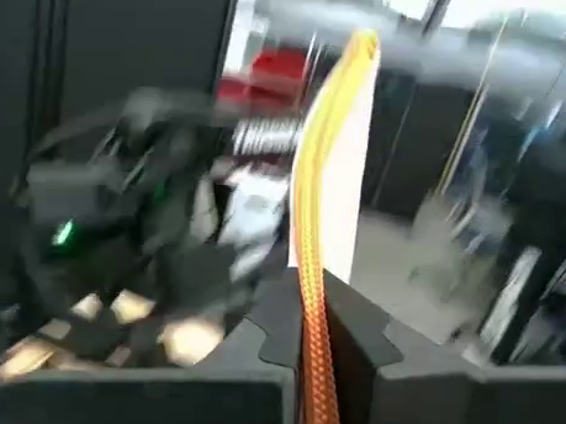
I need to know: is the spot at pixel (434, 190) nearer the camera than the spot at pixel (537, 298) is?
A. Yes B. No

B

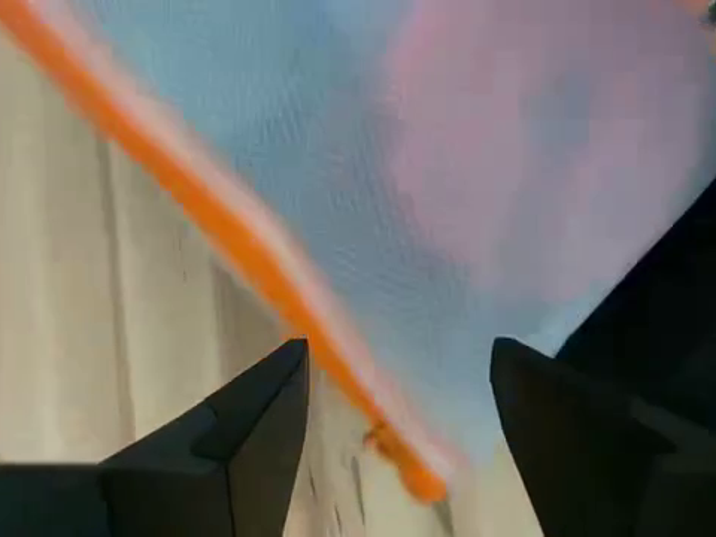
I need to know: is the spot at pixel (700, 112) nearer the camera than the spot at pixel (106, 194) is?
A. No B. Yes

B

